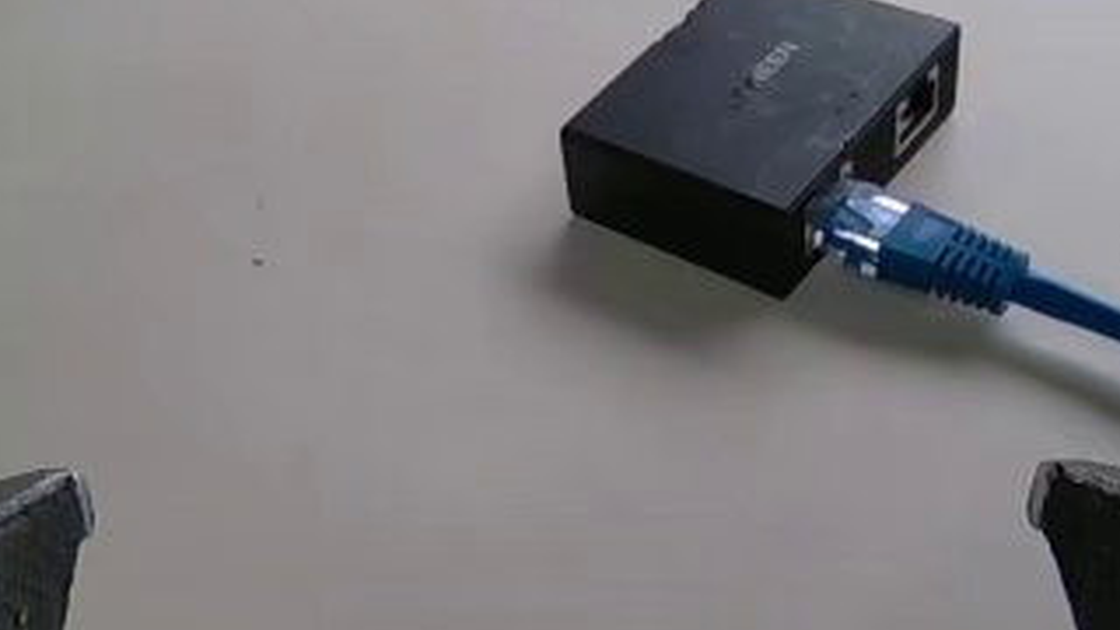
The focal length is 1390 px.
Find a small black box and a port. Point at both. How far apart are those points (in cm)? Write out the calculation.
Small black box: at (782, 85), depth ≈ 23.3 cm
Port: at (915, 110), depth ≈ 23.4 cm
Gap across the image ≈ 2.3 cm
Depth gap = 23.4 - 23.3 = 0.1 cm
Distance = sqrt(gap across the image^2 + depth gap^2) = sqrt(2.3^2 + 0.1^2) = 2.3 cm
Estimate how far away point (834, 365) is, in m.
0.213
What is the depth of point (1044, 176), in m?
0.229
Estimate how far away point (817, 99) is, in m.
0.229
